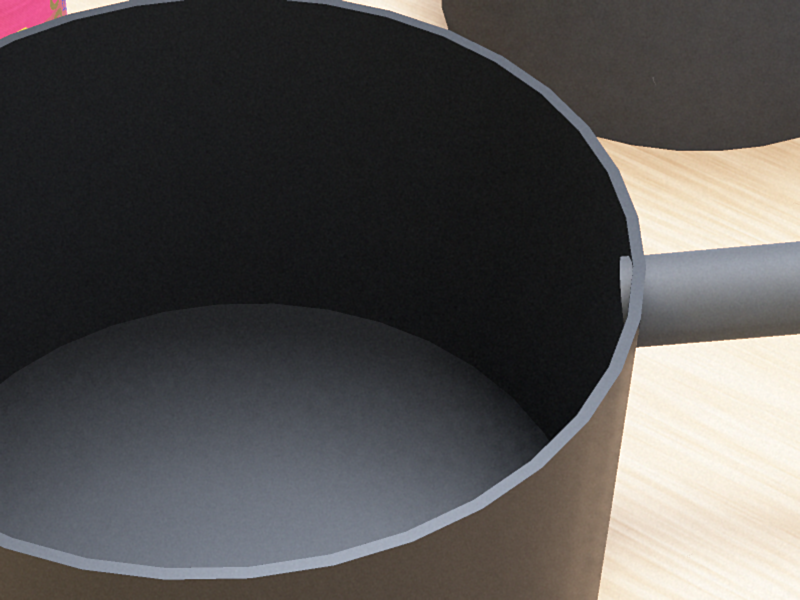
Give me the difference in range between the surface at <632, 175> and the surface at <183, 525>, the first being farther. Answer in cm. 11.1cm
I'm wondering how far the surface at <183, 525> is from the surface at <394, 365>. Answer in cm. 8.4cm
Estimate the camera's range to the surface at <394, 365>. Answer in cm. 67.1cm
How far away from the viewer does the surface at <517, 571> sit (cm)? 51.7cm
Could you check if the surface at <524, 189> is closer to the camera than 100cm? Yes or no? Yes
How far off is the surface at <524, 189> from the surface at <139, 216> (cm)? 11.7cm
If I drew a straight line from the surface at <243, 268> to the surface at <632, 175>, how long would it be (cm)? 13.7cm
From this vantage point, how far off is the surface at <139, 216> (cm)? 65.8cm
